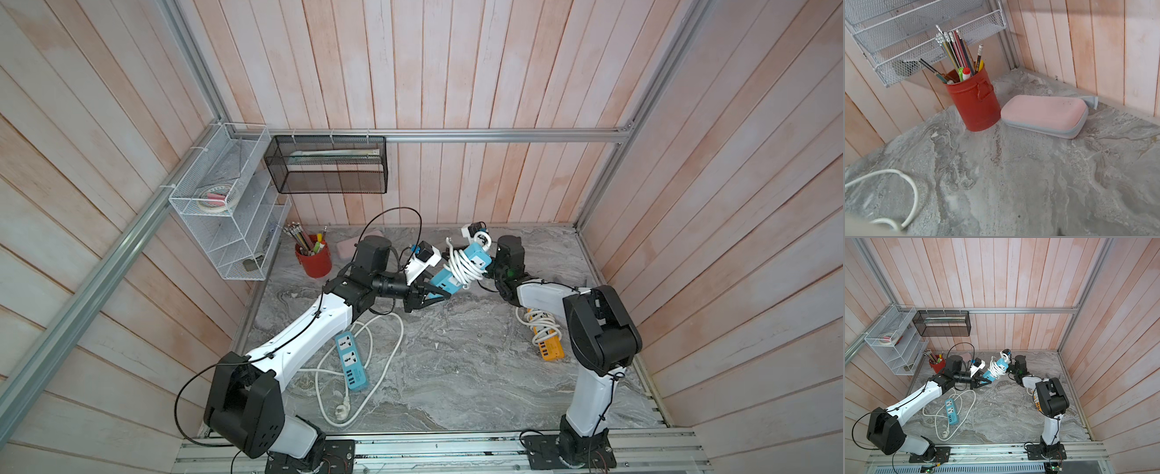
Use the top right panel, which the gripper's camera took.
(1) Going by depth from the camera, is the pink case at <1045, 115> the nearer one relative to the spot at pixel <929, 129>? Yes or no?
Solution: yes
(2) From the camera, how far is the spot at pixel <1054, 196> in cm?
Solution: 31.5 centimeters
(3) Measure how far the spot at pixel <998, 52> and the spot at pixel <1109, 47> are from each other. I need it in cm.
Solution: 38.2 centimeters
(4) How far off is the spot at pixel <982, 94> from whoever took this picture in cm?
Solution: 48.5 centimeters
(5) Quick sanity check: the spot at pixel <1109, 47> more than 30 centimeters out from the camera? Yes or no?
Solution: yes
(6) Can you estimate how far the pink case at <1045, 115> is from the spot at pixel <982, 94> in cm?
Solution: 14.6 centimeters
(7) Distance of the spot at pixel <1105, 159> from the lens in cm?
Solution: 32.6 centimeters
